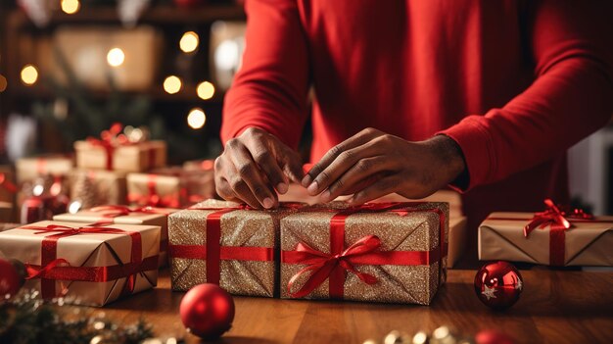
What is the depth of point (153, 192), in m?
1.79
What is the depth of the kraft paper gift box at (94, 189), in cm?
188.1
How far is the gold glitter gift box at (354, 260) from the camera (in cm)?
98.2
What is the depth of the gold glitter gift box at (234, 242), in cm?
103.0
